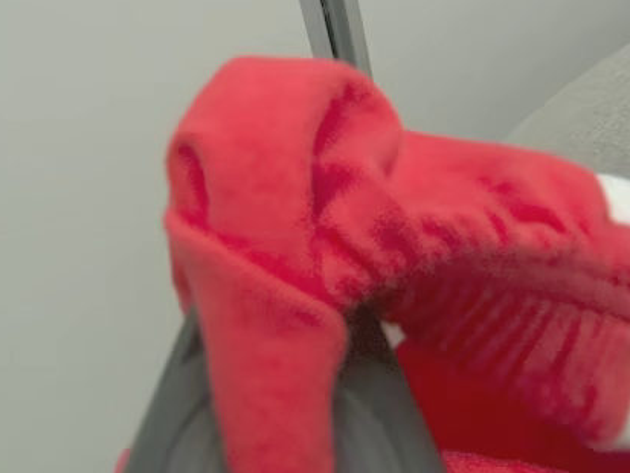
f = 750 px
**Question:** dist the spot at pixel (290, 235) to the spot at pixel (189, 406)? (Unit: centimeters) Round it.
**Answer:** around 2 cm

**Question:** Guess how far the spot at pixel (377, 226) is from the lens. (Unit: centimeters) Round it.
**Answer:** around 8 cm

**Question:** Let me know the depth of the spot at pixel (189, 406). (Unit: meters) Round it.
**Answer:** around 0.07 m

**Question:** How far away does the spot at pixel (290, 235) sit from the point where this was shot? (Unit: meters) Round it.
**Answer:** around 0.07 m

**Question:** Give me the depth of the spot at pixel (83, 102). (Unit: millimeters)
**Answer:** around 621 mm

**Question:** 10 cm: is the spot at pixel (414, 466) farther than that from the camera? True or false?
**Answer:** false

